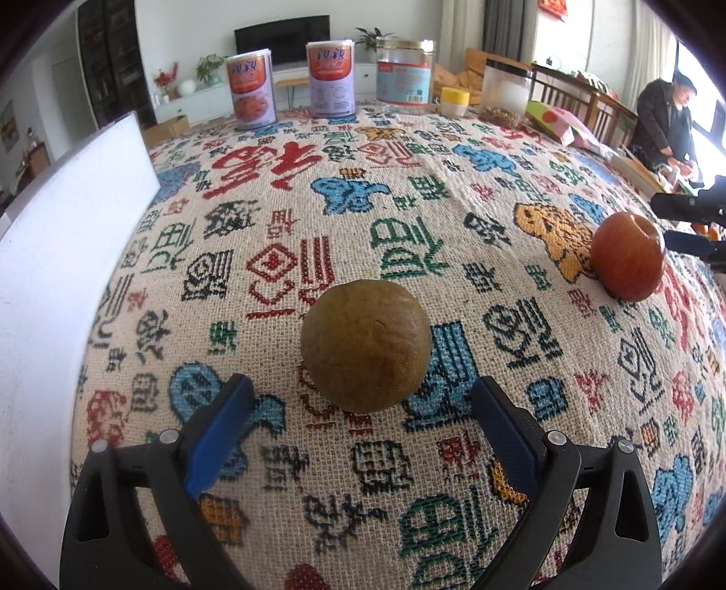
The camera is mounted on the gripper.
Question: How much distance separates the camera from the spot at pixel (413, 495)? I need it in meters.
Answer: 0.086m.

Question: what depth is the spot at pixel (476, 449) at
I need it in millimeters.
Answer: 96mm.

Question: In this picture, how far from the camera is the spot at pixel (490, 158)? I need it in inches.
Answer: 10.2in.

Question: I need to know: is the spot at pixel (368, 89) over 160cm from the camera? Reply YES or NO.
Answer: YES.

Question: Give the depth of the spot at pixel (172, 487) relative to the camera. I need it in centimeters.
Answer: 4.5cm.

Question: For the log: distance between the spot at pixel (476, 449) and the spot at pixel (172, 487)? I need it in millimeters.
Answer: 107mm.

